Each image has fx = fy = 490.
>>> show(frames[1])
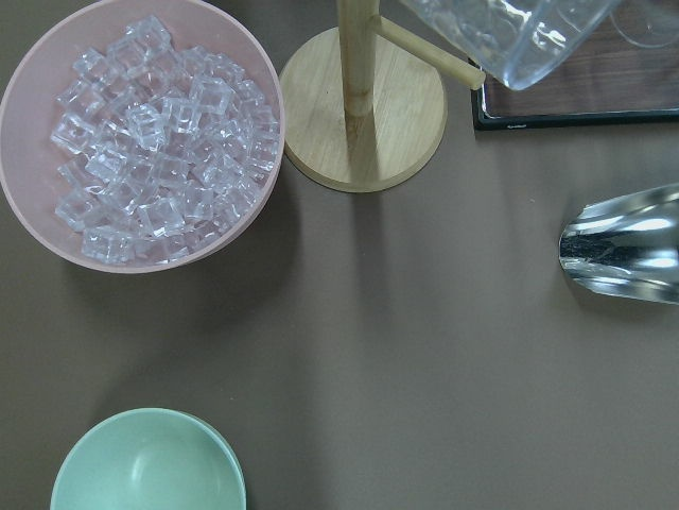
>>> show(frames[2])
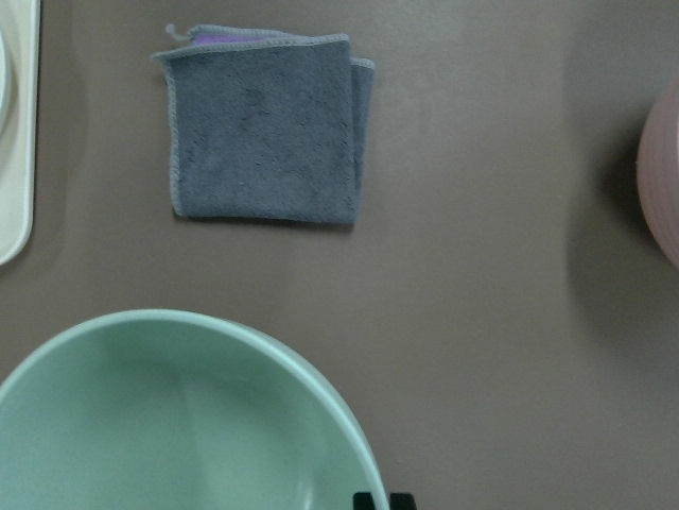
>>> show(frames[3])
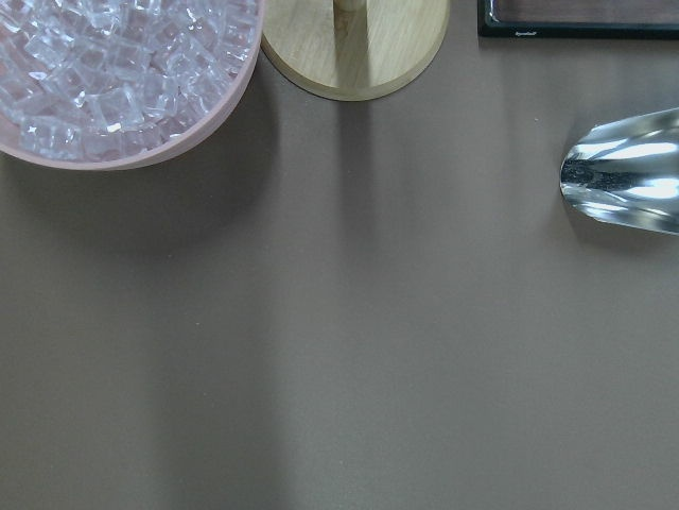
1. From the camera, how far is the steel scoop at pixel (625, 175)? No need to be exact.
36 cm
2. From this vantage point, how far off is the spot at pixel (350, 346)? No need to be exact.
37 cm
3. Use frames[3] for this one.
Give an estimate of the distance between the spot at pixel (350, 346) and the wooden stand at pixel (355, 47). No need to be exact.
23 cm
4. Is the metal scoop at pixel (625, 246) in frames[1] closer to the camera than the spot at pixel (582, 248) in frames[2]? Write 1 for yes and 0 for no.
0
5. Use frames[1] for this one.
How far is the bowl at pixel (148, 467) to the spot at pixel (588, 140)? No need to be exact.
46 cm
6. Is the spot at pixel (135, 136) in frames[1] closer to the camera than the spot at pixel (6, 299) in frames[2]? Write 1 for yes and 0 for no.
0
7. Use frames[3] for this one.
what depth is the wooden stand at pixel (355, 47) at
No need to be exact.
37 cm
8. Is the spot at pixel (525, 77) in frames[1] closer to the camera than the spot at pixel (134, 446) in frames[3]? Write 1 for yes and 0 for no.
1
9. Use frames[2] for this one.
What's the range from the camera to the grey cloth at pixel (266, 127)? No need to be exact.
32 cm
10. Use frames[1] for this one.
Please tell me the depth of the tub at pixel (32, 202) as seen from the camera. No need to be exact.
34 cm
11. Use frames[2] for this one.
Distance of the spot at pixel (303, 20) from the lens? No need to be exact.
33 cm
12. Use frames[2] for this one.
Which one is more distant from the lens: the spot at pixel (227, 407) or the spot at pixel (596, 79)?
the spot at pixel (596, 79)
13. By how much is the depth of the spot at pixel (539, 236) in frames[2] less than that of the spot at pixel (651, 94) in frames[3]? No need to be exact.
6 cm
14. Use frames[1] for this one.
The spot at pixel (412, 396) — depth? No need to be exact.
40 cm
